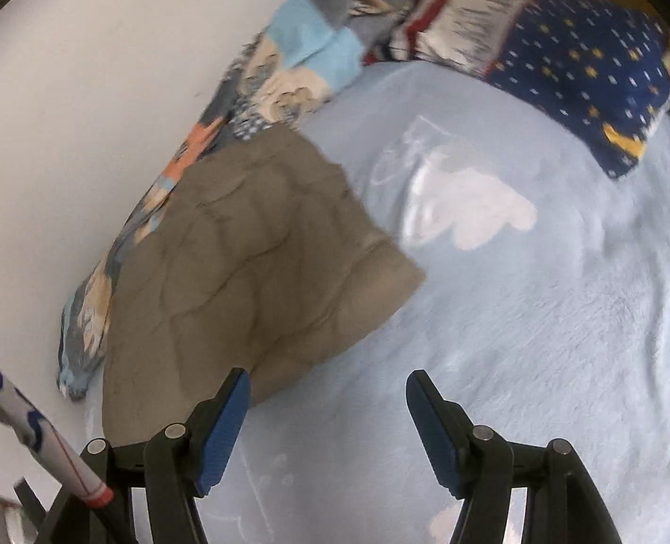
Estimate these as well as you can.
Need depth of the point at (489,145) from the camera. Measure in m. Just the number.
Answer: 0.262
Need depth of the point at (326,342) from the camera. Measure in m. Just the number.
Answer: 0.219
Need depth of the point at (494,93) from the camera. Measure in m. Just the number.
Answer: 0.299
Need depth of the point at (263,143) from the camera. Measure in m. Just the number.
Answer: 0.326
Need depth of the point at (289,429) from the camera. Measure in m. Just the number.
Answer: 0.231
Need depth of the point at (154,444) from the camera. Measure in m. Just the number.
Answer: 0.058
